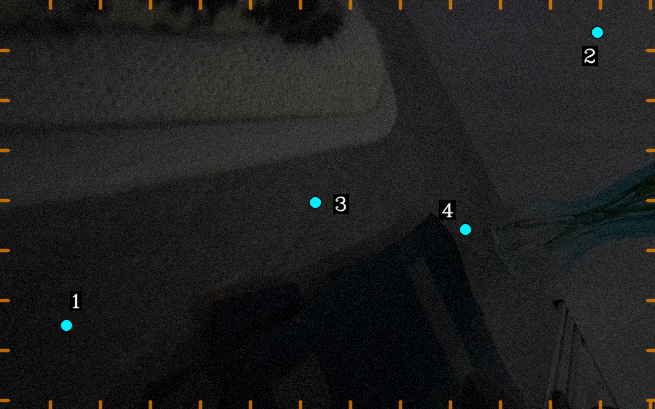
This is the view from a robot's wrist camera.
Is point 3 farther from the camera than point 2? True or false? false
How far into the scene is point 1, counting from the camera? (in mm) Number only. 133
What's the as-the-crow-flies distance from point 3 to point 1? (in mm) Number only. 166
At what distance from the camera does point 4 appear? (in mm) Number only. 412
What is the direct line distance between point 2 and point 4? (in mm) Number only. 361
